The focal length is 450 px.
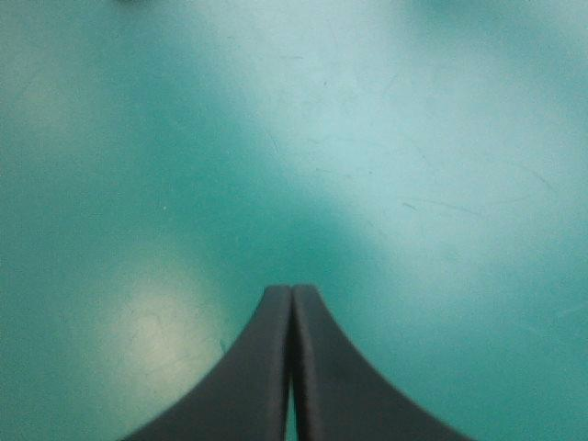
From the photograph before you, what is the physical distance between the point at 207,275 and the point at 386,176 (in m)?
0.13

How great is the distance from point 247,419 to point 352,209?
0.764 ft

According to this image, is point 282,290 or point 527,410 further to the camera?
point 527,410

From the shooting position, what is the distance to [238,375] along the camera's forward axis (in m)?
0.08

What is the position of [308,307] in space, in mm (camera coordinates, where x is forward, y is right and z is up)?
(101, 4, -24)

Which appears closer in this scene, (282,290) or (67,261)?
(282,290)

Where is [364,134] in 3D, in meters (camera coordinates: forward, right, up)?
(0.289, 0.047, 0.040)

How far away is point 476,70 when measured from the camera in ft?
0.93

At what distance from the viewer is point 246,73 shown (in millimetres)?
295

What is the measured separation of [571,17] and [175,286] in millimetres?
297

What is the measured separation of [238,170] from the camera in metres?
0.30

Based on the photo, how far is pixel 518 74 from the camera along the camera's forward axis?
0.918 feet

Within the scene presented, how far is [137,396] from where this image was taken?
0.991 feet

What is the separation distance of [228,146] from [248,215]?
0.05 meters

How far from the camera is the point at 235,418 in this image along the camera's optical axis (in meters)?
0.06

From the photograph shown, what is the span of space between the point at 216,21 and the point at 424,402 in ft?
0.91

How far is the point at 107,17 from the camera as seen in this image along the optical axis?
303mm

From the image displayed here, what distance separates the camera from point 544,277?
280mm

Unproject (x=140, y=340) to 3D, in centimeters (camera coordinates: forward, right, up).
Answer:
(30.2, -9.9, -9.4)

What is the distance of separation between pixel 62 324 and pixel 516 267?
29.5cm

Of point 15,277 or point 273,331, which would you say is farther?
point 15,277
